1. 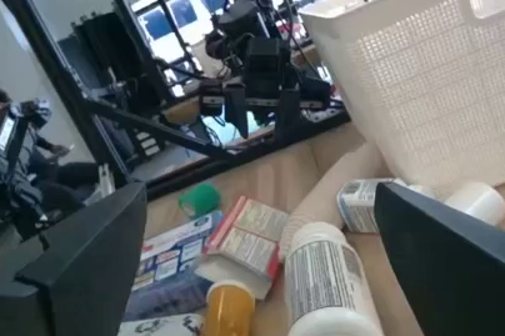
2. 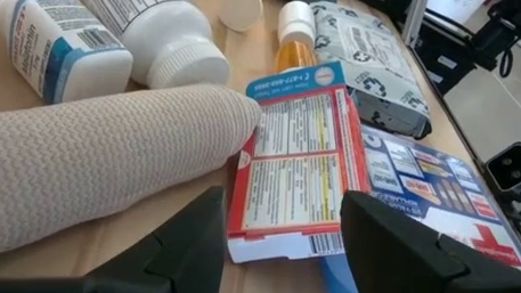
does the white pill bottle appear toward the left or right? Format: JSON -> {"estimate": "left"}
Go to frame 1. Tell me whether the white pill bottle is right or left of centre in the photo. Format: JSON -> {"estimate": "right"}
